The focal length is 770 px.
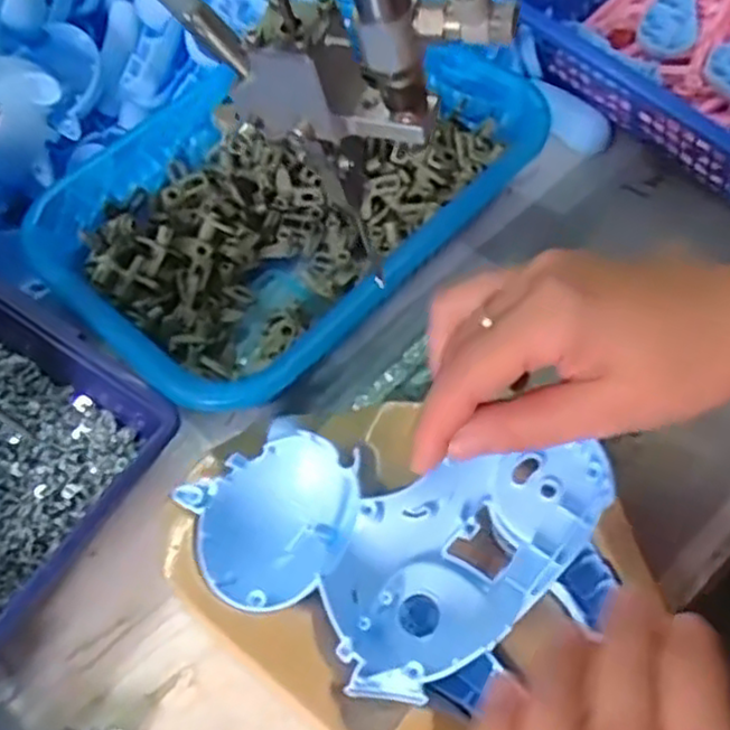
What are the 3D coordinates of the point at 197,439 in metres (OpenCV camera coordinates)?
(-0.086, 0.038, 0.394)

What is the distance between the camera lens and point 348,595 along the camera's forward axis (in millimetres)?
304

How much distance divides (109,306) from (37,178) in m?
0.117

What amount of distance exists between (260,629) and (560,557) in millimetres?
117

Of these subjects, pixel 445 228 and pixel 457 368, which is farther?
pixel 445 228

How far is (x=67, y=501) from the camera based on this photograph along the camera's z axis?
361 millimetres

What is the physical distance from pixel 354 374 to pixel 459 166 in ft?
0.422

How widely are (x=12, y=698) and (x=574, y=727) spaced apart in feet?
0.855

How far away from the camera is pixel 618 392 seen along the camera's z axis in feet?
0.873

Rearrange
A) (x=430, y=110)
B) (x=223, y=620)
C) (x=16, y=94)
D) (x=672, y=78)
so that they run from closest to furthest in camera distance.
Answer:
(x=430, y=110)
(x=223, y=620)
(x=16, y=94)
(x=672, y=78)

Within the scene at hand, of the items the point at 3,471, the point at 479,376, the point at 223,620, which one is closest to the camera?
the point at 479,376

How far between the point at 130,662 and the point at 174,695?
2.6 cm

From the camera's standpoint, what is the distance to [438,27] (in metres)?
0.176

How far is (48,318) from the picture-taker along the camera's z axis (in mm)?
364

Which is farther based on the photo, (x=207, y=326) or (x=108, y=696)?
(x=207, y=326)

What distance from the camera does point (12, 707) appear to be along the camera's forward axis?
1.106ft

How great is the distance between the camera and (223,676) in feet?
1.086

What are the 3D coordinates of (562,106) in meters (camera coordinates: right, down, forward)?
(0.123, -0.161, 0.481)

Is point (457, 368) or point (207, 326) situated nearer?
point (457, 368)

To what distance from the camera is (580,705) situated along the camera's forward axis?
0.654ft

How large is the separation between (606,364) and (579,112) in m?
0.271

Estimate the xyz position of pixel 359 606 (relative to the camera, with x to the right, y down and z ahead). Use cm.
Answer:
(-0.2, 9.5, 30.1)

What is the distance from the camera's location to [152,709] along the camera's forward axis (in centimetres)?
32.9
